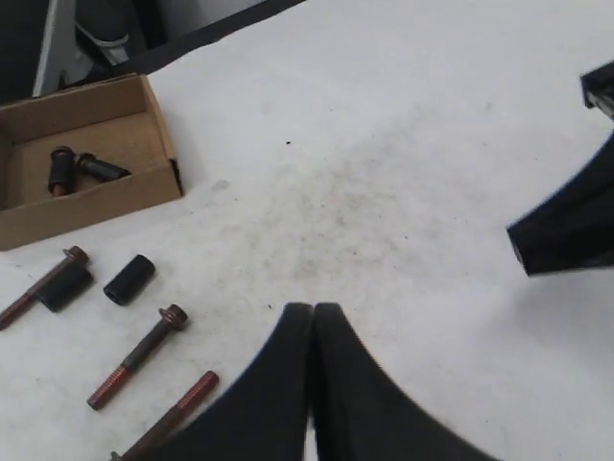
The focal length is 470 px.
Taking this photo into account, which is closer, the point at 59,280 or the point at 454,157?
the point at 59,280

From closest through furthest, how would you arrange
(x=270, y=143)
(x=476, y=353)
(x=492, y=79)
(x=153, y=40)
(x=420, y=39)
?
1. (x=476, y=353)
2. (x=270, y=143)
3. (x=492, y=79)
4. (x=420, y=39)
5. (x=153, y=40)

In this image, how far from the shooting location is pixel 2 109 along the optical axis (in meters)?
0.454

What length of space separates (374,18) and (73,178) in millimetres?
439

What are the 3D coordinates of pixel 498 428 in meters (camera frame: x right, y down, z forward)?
(0.104, 0.119, 0.261)

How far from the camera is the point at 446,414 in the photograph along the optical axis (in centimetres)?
26.8

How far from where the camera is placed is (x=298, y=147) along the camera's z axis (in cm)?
44.9

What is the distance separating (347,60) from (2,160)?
1.235 ft

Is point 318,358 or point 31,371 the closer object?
point 318,358

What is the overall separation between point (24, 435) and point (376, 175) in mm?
308

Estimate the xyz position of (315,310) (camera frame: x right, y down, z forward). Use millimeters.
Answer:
(2, 23, 110)

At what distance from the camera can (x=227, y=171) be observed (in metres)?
0.429

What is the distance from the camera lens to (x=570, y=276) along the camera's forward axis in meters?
0.329

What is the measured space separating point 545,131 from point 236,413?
0.455 metres

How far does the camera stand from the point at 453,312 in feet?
1.030

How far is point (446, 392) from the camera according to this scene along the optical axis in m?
0.277

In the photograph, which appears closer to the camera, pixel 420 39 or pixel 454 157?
pixel 454 157

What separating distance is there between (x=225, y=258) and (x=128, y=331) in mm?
83

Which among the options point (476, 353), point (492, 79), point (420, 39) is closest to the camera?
point (476, 353)

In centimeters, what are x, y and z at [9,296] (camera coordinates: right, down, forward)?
(-21.3, 6.1, 34.1)

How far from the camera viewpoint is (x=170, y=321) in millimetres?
305

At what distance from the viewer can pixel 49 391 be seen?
28.9 cm

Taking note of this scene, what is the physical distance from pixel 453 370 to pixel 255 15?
560mm
